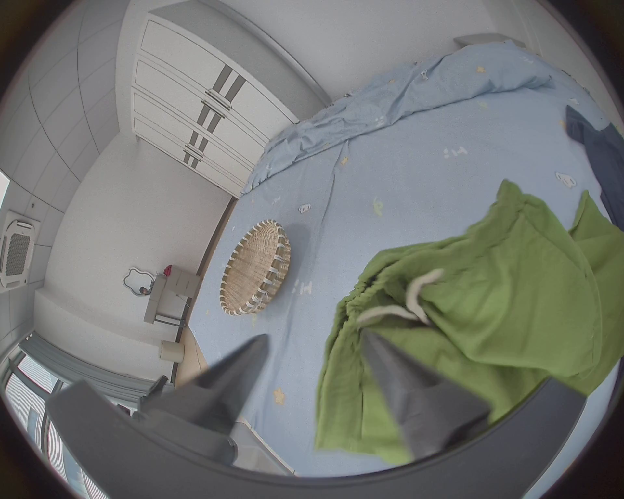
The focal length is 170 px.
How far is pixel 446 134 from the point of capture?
26.6cm

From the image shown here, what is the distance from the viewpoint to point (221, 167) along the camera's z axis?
164.5 centimetres

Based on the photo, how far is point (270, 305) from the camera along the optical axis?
40.8 cm

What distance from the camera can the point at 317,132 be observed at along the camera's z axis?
0.600 meters

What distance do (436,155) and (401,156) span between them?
82mm

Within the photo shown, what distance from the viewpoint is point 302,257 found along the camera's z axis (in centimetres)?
40.7

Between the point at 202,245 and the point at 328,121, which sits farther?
the point at 202,245

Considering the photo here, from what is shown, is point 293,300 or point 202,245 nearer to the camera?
point 293,300

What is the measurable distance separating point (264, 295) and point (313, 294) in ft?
0.334

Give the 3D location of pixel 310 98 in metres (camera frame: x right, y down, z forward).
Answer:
(-0.009, -1.238, 1.090)

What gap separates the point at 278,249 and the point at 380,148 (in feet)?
1.222

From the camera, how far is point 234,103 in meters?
0.916

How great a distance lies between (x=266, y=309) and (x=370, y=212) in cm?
33.8

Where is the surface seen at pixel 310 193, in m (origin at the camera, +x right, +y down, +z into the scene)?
(-0.003, -0.176, 0.513)

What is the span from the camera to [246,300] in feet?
1.500

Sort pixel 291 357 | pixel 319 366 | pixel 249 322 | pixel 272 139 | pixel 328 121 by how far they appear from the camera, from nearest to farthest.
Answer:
pixel 319 366 → pixel 291 357 → pixel 249 322 → pixel 328 121 → pixel 272 139

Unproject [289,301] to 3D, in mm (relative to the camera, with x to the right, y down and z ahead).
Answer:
(-51, 116, 371)

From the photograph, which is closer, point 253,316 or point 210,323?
point 253,316

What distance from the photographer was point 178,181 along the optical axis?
244.1cm

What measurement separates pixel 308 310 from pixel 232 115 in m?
1.485

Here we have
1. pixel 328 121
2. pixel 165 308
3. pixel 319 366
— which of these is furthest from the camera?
pixel 165 308

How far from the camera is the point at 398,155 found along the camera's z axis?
33.8cm

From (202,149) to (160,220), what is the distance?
1812 mm
